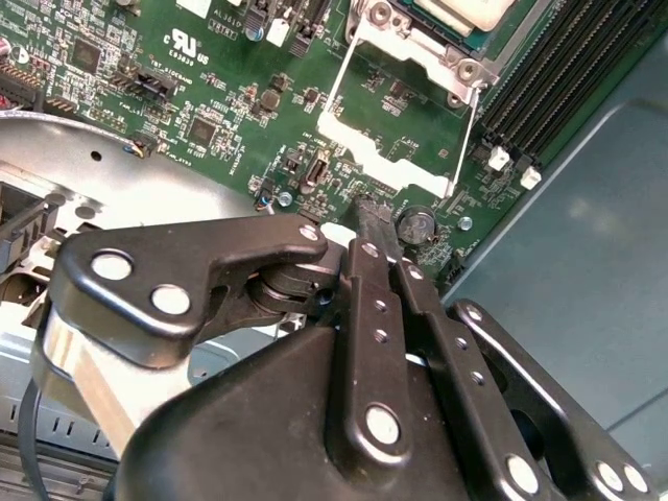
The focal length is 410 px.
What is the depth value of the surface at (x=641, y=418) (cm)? 12.7
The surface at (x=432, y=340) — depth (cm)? 9.5
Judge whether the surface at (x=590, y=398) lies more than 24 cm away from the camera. no
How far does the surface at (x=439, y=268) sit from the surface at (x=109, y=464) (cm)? 20.9
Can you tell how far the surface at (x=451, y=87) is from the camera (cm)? 18.0
